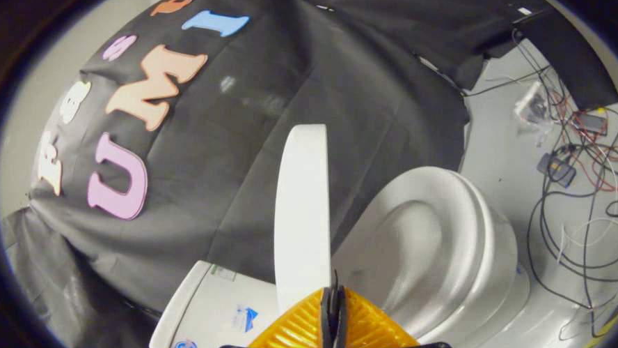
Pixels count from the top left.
Looking at the pale floor seen at (498,144) and the spot at pixel (348,63), the one further back is the spot at pixel (348,63).
In this image, the depth of the white tank seen at (213,311) is roughly 35 cm.
From the viewpoint of this photo, the spot at pixel (506,82) is 57 cm away.
Comparing the spot at pixel (198,177) and the spot at pixel (306,330), the more distant object is the spot at pixel (198,177).
As for the spot at pixel (217,169) and the spot at pixel (196,277), the farther away is the spot at pixel (217,169).
The spot at pixel (360,144) is at a depth of 72 cm.
The real-world distance between the spot at pixel (306,330) and the spot at pixel (360,144) is approximately 69 cm.
